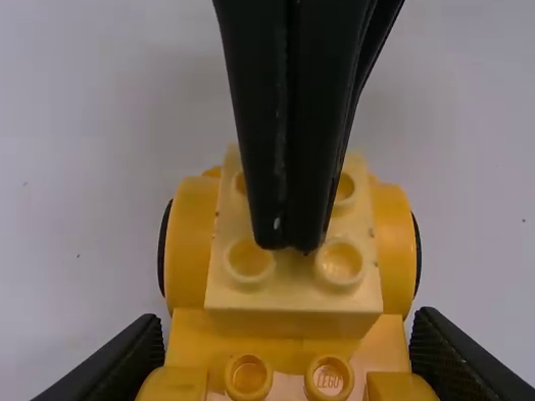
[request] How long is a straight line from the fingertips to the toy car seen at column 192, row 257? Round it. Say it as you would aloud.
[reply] One inch
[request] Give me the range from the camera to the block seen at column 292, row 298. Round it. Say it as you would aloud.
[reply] Three inches
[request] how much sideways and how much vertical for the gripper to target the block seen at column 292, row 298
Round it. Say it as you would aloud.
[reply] Right: zero inches and up: one inch
